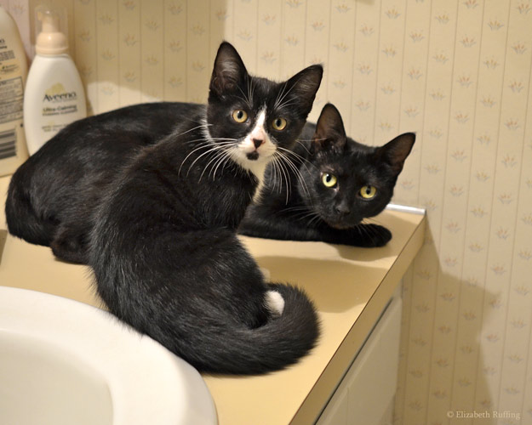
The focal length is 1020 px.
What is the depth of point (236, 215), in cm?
100.8
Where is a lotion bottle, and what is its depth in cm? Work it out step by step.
Location: (51, 82)
Opposite edges: (37, 150), (54, 8)
Size in pixels = √((54 - 37)² + (150 - 8)²) = 143 px
Physical size ≈ 17.7 cm
Depth = focal length × physical size / size in pixels = 1020 × 17.7 / 143 = 126.3 cm
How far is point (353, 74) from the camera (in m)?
1.21
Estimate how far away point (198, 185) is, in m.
0.99
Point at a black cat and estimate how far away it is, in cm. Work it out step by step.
Location: (197, 227)
Opposite edges: (190, 362), (231, 46)
Size in pixels = √((231 - 190)² + (362 - 46)²) = 319 px
Physical size ≈ 29.8 cm
Depth = focal length × physical size / size in pixels = 1020 × 29.8 / 319 = 95.3 cm
